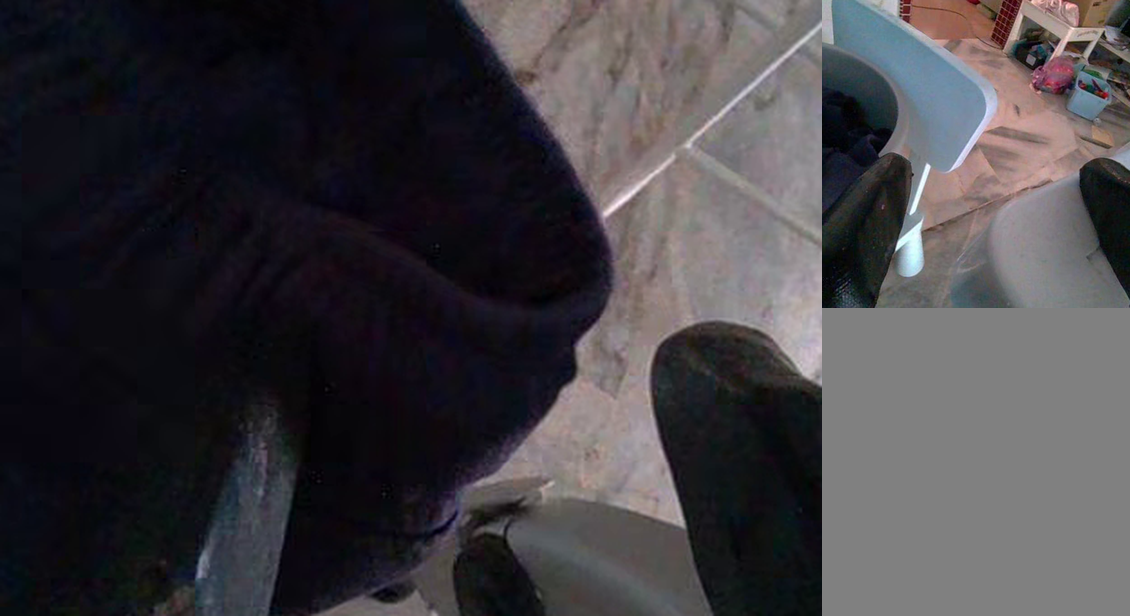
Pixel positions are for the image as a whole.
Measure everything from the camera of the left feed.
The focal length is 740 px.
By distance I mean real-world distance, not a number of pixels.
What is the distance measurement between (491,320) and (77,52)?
73mm

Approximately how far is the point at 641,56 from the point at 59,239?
98.6cm

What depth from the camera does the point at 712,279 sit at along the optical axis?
0.955 meters

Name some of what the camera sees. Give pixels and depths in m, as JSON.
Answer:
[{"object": "dark clothes", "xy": [174, 211], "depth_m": 0.106}]

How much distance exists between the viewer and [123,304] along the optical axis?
0.103m

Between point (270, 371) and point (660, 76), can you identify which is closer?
point (270, 371)

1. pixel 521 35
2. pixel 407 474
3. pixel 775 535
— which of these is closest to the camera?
pixel 775 535

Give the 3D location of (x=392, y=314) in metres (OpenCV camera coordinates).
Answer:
(-0.002, 0.001, 0.090)

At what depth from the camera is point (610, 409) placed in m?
0.875

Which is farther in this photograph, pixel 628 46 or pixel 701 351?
pixel 628 46

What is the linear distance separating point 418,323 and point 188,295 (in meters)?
0.034

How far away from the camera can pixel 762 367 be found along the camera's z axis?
0.079m

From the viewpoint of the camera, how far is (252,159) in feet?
0.356

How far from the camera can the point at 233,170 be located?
108mm

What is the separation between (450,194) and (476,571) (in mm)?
366

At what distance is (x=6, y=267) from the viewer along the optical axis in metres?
0.103

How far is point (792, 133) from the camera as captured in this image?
105.3cm

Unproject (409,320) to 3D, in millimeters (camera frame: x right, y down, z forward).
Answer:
(0, 2, 89)
